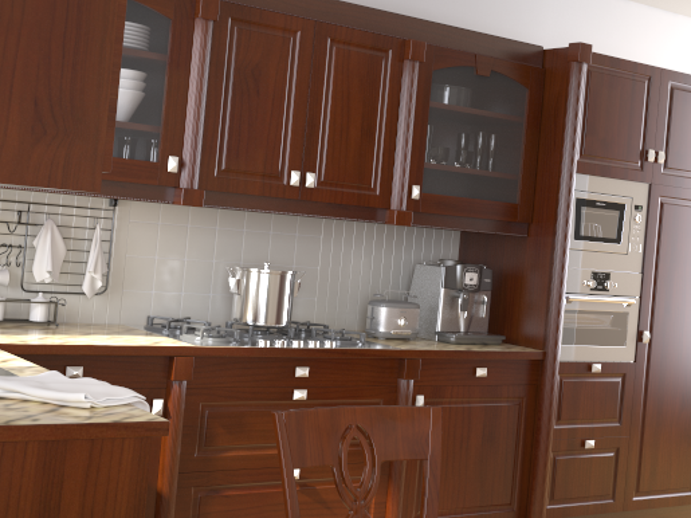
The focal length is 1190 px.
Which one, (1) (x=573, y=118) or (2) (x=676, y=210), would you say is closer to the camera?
(1) (x=573, y=118)

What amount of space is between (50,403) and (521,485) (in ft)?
8.47

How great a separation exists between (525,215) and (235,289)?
4.09 ft

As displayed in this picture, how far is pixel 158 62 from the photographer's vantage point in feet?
12.6

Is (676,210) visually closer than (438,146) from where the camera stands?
No

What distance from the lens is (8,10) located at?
2.22 m

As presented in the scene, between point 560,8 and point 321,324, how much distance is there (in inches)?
77.0

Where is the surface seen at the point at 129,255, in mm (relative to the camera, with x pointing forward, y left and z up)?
(4330, 772, 14)

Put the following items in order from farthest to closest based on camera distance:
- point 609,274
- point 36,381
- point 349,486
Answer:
point 609,274 > point 36,381 > point 349,486

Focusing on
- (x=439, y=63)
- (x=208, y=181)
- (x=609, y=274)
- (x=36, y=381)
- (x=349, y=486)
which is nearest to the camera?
(x=349, y=486)

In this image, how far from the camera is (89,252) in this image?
4.24 metres

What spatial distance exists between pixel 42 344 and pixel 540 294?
2026mm

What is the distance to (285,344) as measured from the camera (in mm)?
4047

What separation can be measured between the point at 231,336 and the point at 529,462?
137 cm

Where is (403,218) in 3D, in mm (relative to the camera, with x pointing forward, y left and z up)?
(4351, -213, 151)

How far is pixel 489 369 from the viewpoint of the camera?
4.53m

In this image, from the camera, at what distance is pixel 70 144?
2302 mm

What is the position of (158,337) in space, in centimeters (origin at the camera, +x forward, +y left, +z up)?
(398, 61, -26)

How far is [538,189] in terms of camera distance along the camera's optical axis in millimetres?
4740

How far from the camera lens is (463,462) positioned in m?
4.49

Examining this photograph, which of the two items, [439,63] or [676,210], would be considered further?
[676,210]

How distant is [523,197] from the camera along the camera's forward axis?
4724mm

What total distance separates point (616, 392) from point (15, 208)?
2.51m
